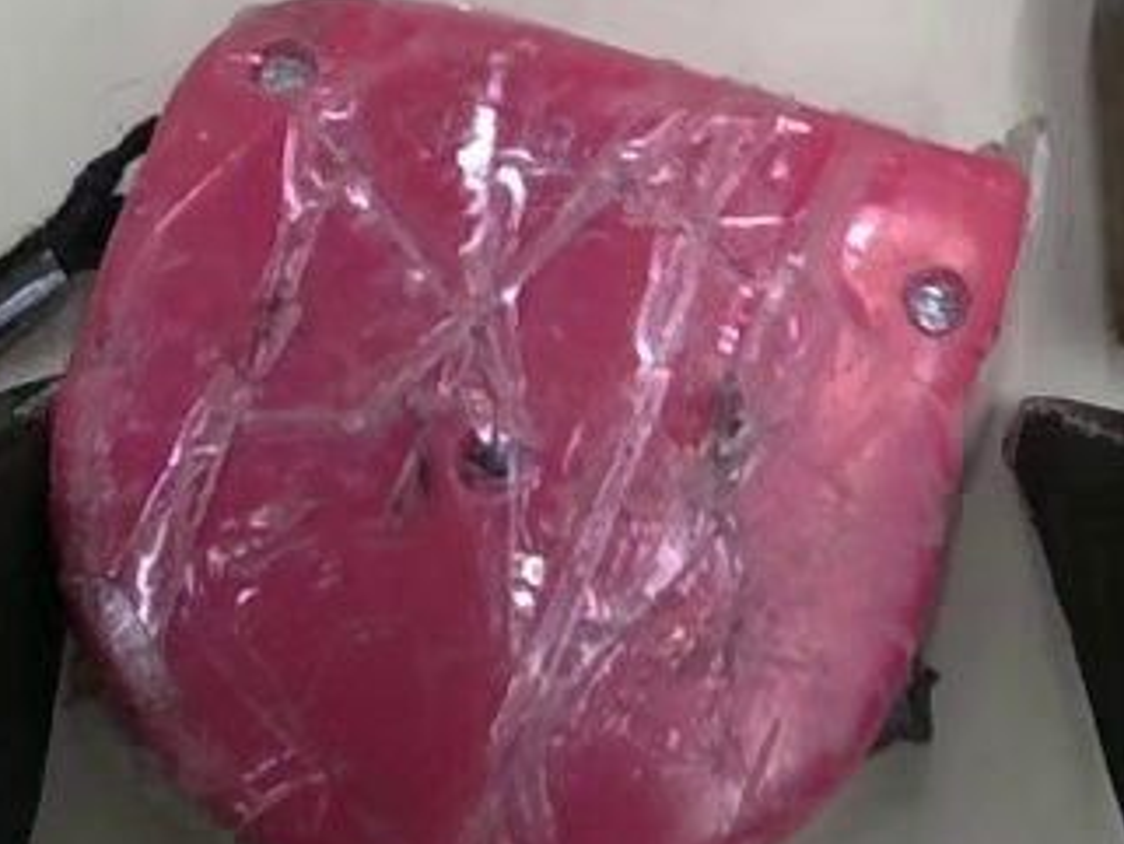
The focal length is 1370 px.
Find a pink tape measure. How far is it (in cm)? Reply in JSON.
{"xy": [512, 502], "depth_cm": 8.1}
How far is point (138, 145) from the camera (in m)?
0.103
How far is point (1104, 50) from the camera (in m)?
0.104
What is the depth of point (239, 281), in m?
0.084
